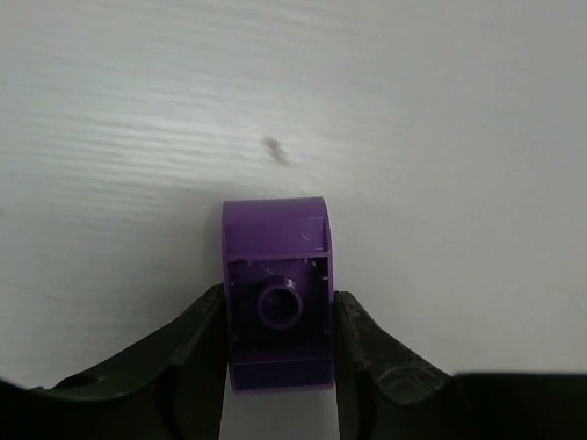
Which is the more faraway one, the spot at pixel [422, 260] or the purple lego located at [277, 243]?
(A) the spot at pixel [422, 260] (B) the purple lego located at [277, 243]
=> A
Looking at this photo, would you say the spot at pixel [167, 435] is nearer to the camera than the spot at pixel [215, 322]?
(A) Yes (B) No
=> A
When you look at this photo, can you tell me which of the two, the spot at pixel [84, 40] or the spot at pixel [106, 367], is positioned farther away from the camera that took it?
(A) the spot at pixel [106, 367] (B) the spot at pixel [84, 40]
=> B
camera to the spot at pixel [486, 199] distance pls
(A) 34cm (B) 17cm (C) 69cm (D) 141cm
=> B
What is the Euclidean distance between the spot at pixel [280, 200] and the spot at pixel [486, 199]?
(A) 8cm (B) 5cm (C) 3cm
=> A
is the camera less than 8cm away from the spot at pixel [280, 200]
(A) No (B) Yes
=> A
